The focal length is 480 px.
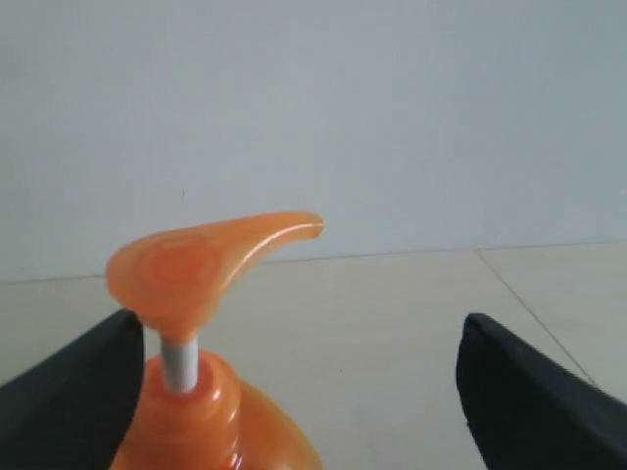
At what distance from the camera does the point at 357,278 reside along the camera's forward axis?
0.57m

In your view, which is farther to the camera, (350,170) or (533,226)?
(533,226)

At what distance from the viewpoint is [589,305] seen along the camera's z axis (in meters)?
0.59

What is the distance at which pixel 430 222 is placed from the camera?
0.60m

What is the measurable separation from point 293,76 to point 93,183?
0.21 metres

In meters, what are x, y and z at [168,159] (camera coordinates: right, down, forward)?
(-0.135, -0.054, 0.451)

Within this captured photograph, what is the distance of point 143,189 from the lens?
1.518 ft

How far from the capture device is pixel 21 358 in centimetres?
41.6

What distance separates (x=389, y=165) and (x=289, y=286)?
17.4 cm

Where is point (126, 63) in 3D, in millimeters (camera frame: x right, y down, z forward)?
(-152, -125, 398)

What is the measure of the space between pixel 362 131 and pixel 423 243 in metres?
0.19

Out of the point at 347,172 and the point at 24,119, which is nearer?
the point at 24,119

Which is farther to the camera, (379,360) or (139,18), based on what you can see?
(379,360)

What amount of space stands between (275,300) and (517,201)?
33.4 centimetres

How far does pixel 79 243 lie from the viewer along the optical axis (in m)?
0.48

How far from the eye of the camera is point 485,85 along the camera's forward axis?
19.84 inches

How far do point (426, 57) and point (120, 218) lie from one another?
33.6 cm

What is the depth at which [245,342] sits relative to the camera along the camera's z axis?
1.527ft

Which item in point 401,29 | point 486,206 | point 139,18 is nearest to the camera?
point 139,18

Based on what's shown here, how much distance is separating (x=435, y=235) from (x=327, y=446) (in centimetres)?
31.2

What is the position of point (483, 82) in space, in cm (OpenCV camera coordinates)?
(17.6, -13.8, 50.2)

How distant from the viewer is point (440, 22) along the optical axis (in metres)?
0.45

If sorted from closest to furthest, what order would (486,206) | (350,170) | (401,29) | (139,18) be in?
(139,18), (401,29), (350,170), (486,206)
